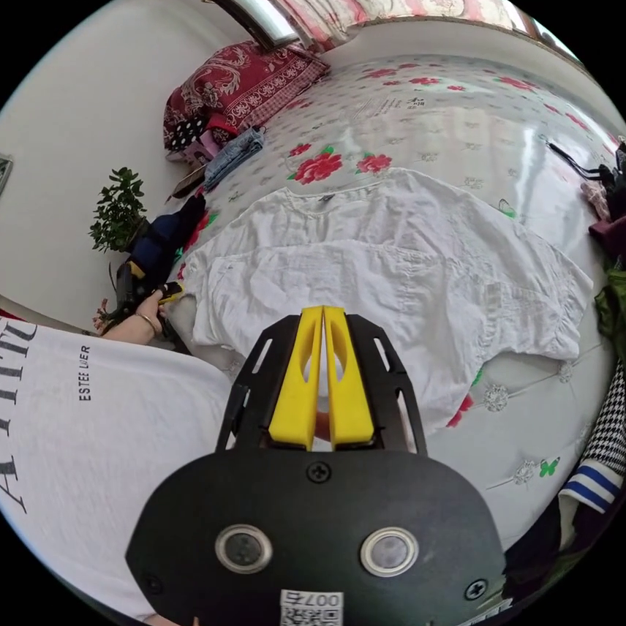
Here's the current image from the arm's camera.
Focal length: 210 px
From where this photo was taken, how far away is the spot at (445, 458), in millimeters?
Somewhere near 208 mm.
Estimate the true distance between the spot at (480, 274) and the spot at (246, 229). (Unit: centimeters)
Roughly 60.4 cm in a straight line.
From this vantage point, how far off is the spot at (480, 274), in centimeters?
I'd say 26.4 cm.
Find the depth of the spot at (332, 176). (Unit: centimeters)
It's roughly 50.8 cm from the lens.
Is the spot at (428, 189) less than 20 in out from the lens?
yep
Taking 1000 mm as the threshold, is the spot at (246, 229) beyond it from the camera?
nope
